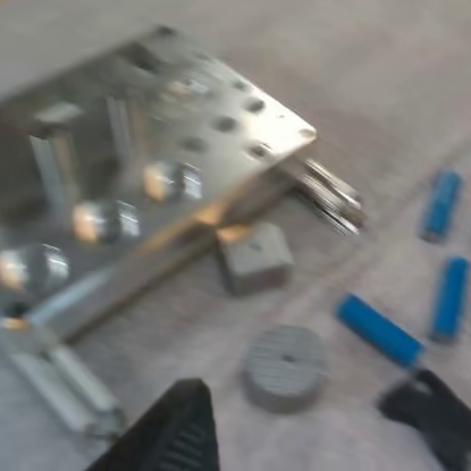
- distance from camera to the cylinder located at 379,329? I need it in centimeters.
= 45.3
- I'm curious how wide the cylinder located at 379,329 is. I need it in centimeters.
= 2.1
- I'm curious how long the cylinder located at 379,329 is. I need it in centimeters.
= 6.3
